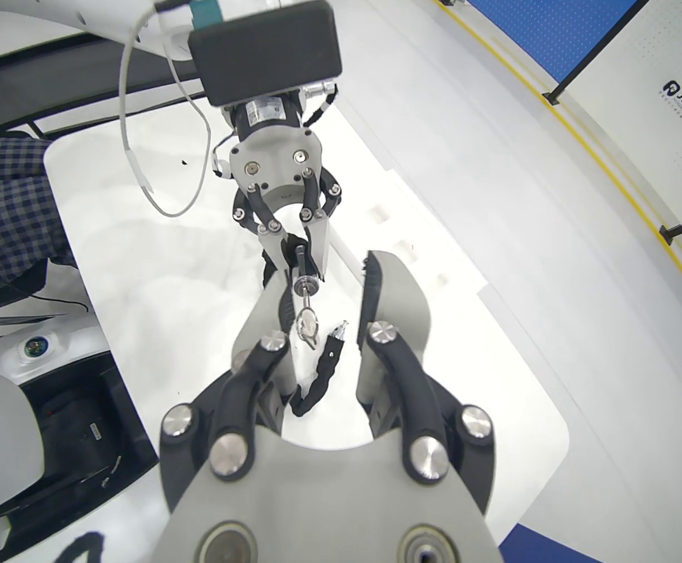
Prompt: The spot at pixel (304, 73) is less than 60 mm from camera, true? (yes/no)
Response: no

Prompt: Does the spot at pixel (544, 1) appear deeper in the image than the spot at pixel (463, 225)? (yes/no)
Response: yes

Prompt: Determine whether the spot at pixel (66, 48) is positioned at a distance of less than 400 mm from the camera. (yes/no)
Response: no

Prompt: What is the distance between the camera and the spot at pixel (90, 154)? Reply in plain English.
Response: Approximately 438 mm.

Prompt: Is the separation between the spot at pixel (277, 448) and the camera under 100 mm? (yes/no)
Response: yes

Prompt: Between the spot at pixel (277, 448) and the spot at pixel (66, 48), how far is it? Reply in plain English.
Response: My estimate is 1399 mm.

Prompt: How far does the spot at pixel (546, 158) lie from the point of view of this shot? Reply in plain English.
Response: I'd say 1852 mm.

